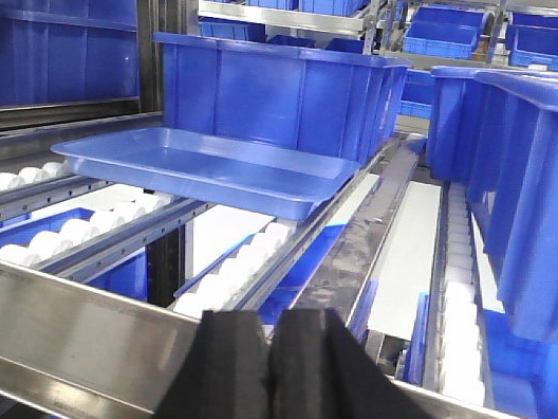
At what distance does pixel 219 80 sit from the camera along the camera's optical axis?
0.775 metres

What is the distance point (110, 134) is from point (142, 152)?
0.049 meters

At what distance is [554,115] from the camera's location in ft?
1.067

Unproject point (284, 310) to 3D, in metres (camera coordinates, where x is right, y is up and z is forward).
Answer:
(0.001, -0.021, 0.110)

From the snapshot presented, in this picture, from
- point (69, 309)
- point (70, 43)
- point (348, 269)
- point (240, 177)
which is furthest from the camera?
point (70, 43)

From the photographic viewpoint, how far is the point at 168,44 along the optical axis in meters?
0.790

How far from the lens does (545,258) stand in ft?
1.128

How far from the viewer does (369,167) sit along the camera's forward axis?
80.9cm

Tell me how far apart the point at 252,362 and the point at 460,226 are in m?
0.569

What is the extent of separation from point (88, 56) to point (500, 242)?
76.0 cm

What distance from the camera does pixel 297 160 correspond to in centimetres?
73.9

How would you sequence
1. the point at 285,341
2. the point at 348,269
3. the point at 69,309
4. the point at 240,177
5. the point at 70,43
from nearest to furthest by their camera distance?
the point at 285,341
the point at 69,309
the point at 348,269
the point at 240,177
the point at 70,43

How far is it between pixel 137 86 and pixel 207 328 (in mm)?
982

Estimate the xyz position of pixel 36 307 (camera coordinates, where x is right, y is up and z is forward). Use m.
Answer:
(-0.149, -0.060, 0.320)

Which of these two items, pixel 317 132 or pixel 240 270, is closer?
pixel 240 270

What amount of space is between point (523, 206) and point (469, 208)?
0.356 m

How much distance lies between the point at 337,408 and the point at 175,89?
2.530 ft

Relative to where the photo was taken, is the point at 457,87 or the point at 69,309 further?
the point at 457,87

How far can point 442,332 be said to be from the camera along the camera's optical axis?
36.8cm

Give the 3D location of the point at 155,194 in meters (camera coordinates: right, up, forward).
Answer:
(-0.138, 0.017, 0.582)

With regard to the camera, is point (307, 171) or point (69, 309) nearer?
point (69, 309)

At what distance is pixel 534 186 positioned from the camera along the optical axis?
0.345m

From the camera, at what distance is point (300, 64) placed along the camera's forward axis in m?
0.728
